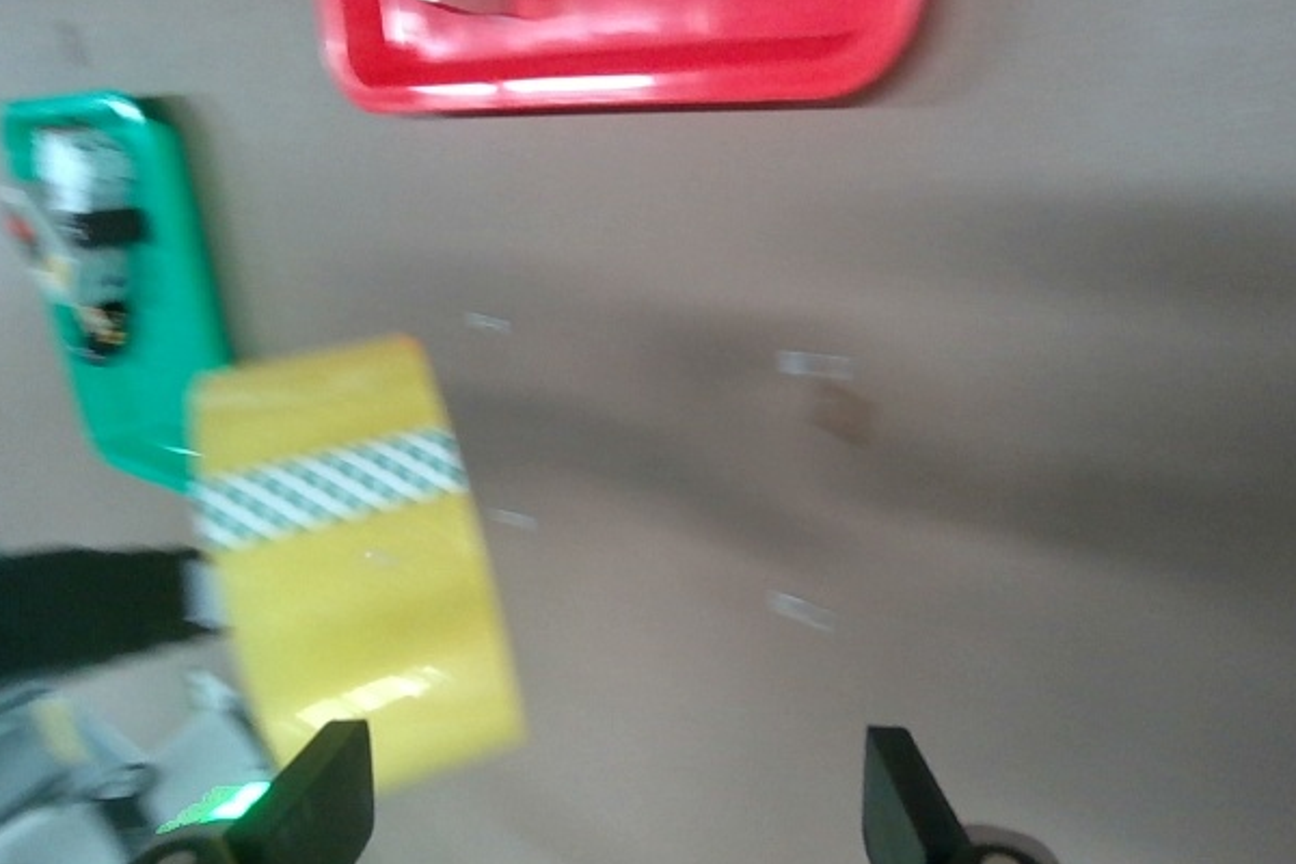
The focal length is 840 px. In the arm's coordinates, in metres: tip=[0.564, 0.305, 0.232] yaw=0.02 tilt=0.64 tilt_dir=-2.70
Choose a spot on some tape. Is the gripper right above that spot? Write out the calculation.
Tape: pixel (335, 489)
Spot straight below the gripper: (967, 412)
Error right in the picture ≈ -0.118 m
Error up in the picture ≈ 0.018 m, ignoring height (the point only appears below the landing spot because of the viewpoint)
Picture right, in the arm's axes = (cos(yaw), sin(yaw)) = (cos(0.02), sin(0.02)) = (1.000, 0.020)
Picture up, in the arm's axes = (-sin(yaw), cos(yaw)) = (-0.020, 1.000)
Move = error right × picture right + error up × picture up = -0.118 × (1.000, 0.020) + 0.018 × (-0.020, 1.000) = (-0.118, 0.016) m
New position = tip + move = (0.564, 0.305) + (-0.118, 0.016) = (0.446, 0.321) m
Distance to move = √((-0.118)² + 0.016²) = 0.119 m
Lined up (within 0.02 m)? 0.119 ≥ 0.02, so no
